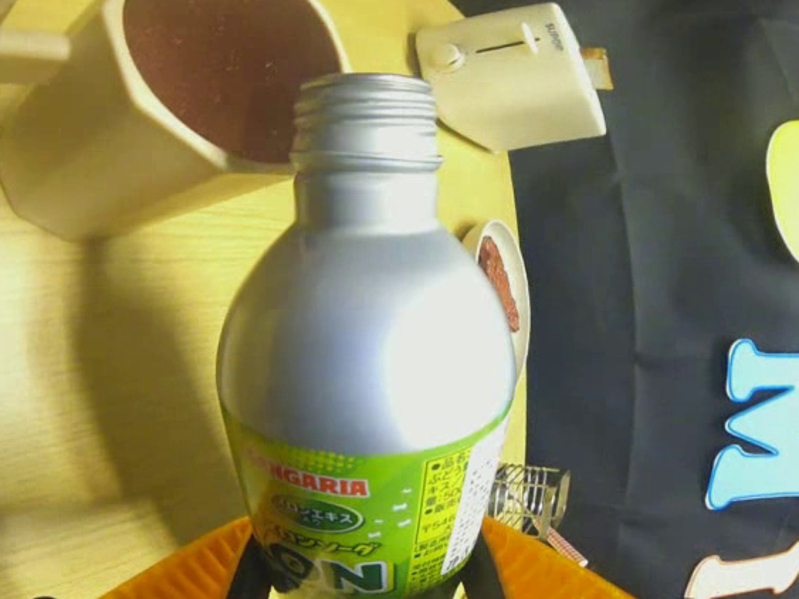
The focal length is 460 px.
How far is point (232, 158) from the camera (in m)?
0.120
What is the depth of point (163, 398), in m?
0.205
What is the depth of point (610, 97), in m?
0.613
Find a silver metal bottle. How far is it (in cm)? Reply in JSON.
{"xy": [365, 347], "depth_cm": 7.4}
